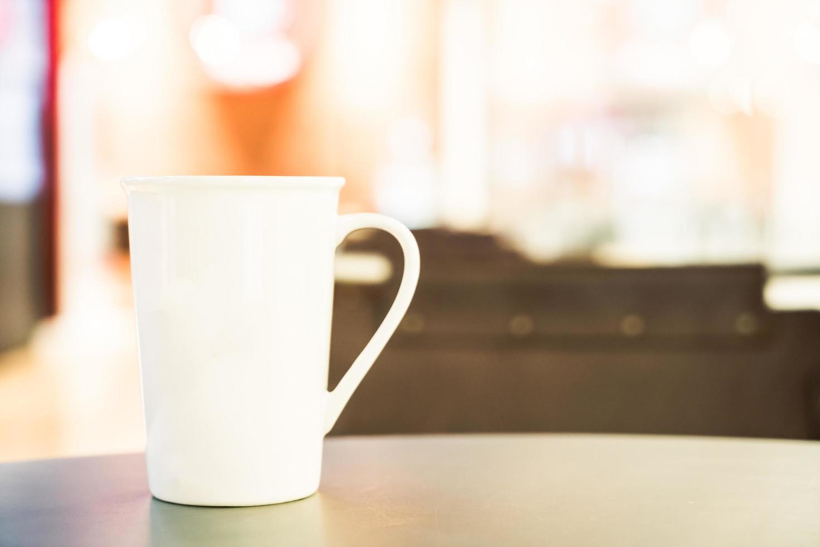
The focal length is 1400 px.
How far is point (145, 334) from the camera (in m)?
0.555
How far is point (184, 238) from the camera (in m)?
0.542
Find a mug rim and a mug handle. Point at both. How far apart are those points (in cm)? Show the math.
Mug rim: pixel (230, 181), depth: about 53.9 cm
Mug handle: pixel (392, 314), depth: about 57.4 cm
Difference across the image: about 8.1 cm
Depth difference = 57.4 - 53.9 = 3.5 cm
Distance = sqrt(difference across the image^2 + depth difference^2) = sqrt(8.1^2 + 3.5^2) = 8.8 cm
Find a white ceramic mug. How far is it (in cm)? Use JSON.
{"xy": [242, 331], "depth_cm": 54.4}
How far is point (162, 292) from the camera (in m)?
0.546
